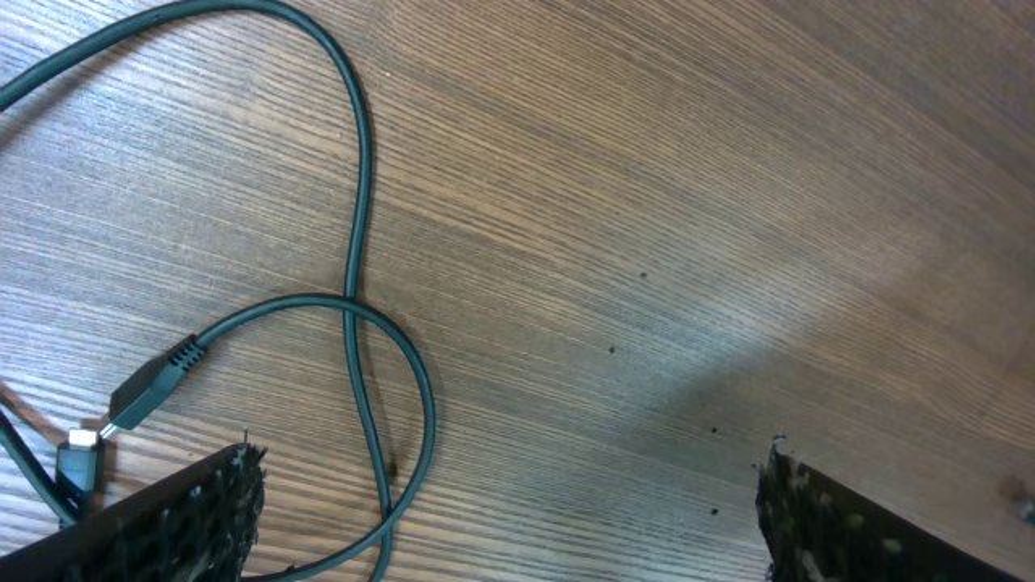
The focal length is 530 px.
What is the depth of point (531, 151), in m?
0.242
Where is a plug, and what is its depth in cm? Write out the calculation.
Position in the image: (152, 382)
Edges: (108, 423), (197, 343)
Size in the image = √((197 − 108)² + (423 − 343)²) = 120 px
Real size ≈ 4.6 cm
Distance from the camera = focal length × real size / size in the image = 530 × 4.6 / 120 = 20.3 cm
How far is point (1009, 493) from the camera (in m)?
0.376
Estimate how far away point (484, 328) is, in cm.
25.4
